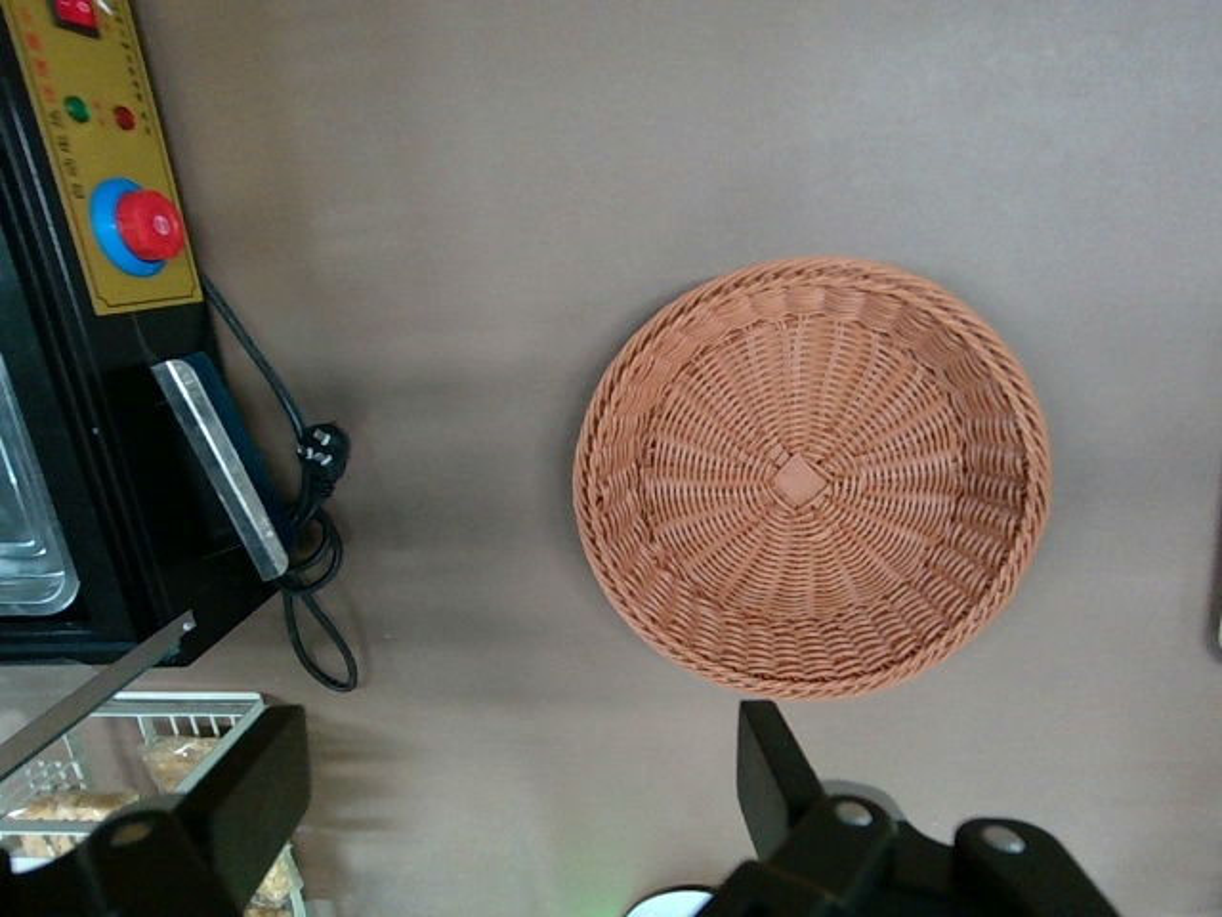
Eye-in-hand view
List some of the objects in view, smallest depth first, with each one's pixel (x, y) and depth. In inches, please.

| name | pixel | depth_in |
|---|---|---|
| round wicker basket | [820, 476] | 19.8 |
| black power cord | [323, 449] | 21.0 |
| white wire basket | [105, 751] | 26.7 |

